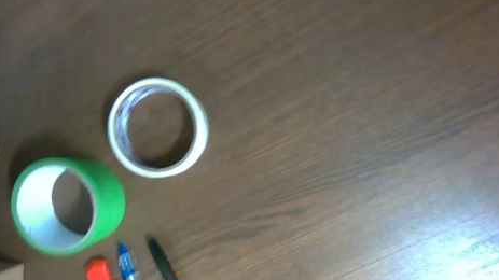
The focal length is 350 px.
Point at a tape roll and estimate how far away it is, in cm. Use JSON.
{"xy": [50, 237], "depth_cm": 34.2}
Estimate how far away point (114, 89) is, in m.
0.35
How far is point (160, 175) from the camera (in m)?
0.33
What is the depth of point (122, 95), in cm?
32.9
